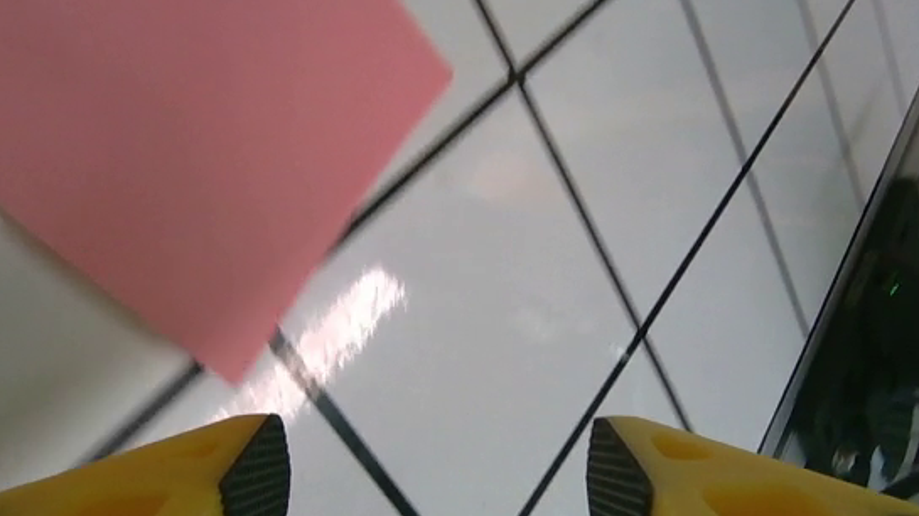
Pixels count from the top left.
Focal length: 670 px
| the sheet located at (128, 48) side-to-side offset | 5.8 cm left |
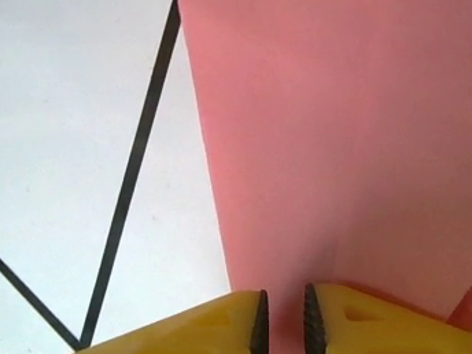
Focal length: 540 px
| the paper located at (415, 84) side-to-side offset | 1.9 cm right |
